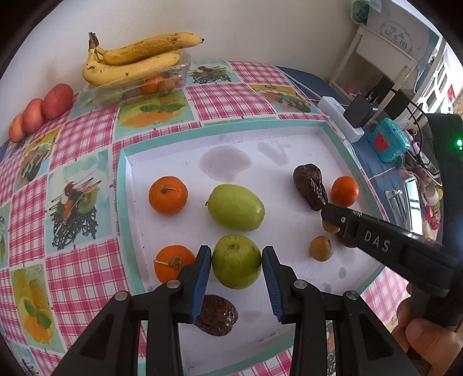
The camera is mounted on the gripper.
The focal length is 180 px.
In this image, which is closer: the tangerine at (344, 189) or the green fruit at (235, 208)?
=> The green fruit is in front.
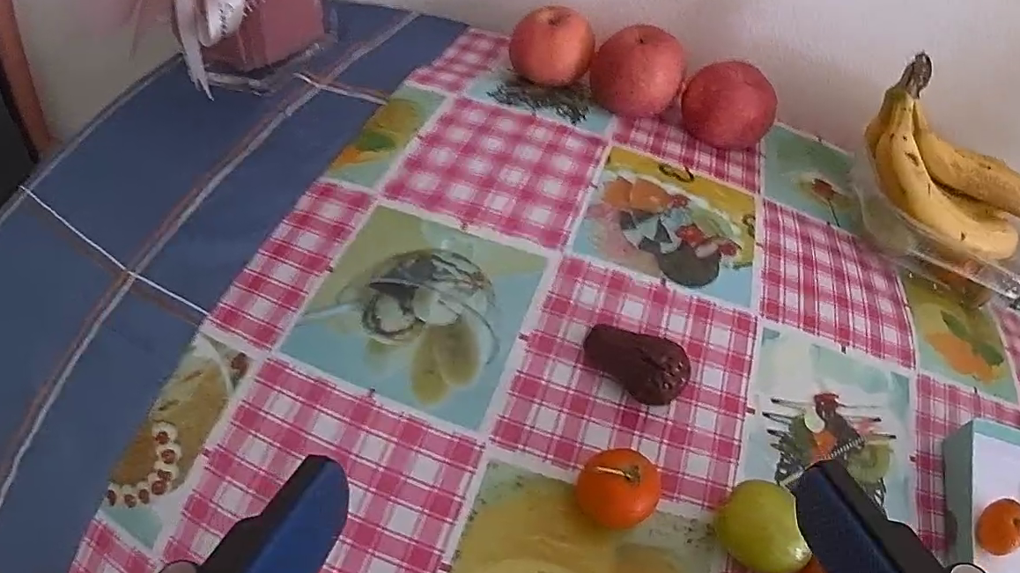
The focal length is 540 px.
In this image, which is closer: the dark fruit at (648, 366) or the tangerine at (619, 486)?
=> The tangerine is in front.
